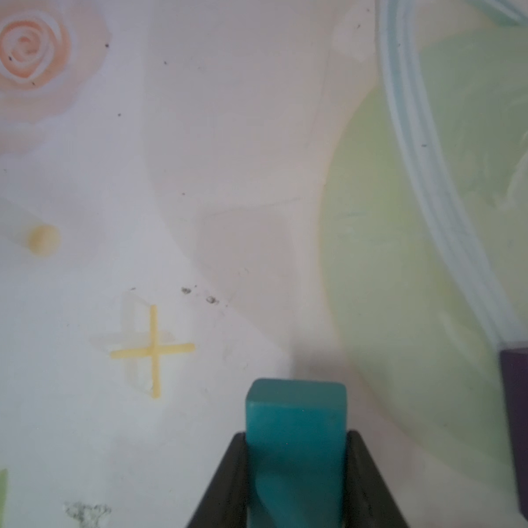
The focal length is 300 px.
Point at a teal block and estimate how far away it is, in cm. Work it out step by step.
Pixel: (295, 437)
Edge pixels: (247, 453), (344, 453)
Size in pixels = 344 − 247 = 97 px
Actual size ≈ 2.7 cm
Distance = focal length × actual size ÷ size in pixels = 300 × 2.7 ÷ 97 = 8.4 cm
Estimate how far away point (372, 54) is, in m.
0.14
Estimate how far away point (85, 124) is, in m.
0.13
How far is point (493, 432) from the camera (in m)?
0.12
